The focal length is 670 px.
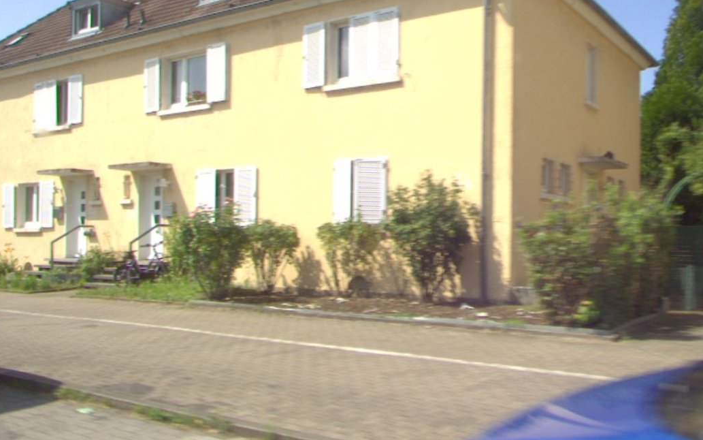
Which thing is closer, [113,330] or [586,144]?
[113,330]

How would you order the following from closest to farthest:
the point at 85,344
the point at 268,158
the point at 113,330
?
the point at 85,344, the point at 113,330, the point at 268,158

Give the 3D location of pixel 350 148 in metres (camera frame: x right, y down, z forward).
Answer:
(0.01, -1.43, 14.05)

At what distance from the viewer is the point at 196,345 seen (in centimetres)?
856

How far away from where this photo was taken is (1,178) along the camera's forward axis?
76.3ft

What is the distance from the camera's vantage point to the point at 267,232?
13.7 meters

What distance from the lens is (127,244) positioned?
745 inches

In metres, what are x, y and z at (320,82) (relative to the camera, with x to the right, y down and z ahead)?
(-0.62, -2.82, 14.59)

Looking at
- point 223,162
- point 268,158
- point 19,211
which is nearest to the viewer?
point 268,158

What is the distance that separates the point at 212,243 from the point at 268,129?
151 inches

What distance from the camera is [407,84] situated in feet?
43.2

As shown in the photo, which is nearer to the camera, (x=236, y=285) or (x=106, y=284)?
(x=236, y=285)

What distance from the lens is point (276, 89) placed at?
1548 centimetres

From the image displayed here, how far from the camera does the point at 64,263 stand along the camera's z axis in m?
20.7

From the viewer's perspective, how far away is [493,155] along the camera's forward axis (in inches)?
468

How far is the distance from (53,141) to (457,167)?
45.8 ft

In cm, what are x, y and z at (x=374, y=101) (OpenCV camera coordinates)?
(50, -233, 1372)

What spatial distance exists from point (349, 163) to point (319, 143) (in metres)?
1.23

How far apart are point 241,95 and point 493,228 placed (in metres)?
7.29

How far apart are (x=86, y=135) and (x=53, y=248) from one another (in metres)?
3.49

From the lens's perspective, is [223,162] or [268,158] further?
[223,162]

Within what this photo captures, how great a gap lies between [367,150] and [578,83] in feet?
16.1

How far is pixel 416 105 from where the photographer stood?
13.0 m
